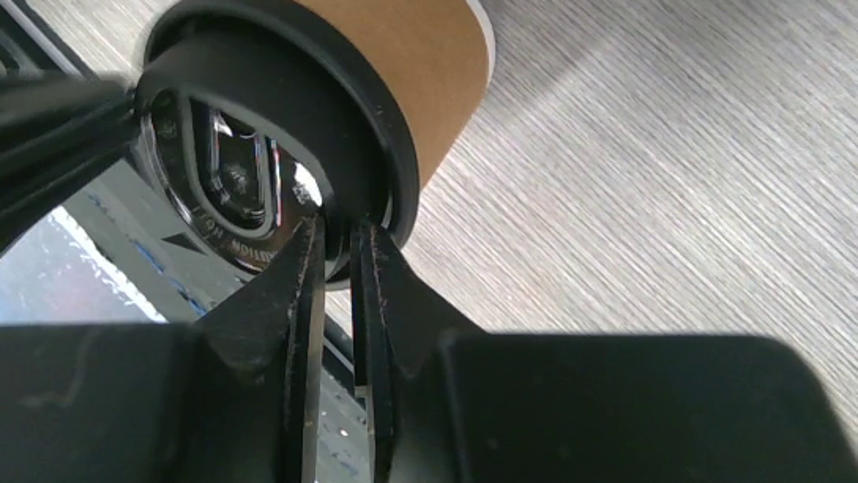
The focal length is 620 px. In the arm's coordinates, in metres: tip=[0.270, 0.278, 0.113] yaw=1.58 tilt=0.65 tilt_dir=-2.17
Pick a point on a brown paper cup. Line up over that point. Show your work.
Brown paper cup: pixel (418, 24)
Where the gripper would land: (423, 162)
Error right in the image ≈ -0.008 m
Error up in the image ≈ 0.037 m
Image right, in the arm's axes = (cos(yaw), sin(yaw)) = (cos(1.58), sin(1.58)) = (-0.009, 1.000)
Image up, in the arm's axes = (-sin(yaw), cos(yaw)) = (-1.000, -0.009)
Move = error right × image right + error up × image up = -0.008 × (-0.009, 1.000) + 0.037 × (-1.000, -0.009) = (-0.037, -0.008) m
Goal = tip + move = (0.270, 0.278) + (-0.037, -0.008) = (0.233, 0.270) m
Length of the move = √((-0.037)² + (-0.008)²) = 0.038 m
Lined up before the move (within 0.02 m)? 0.038 ≥ 0.02, so no
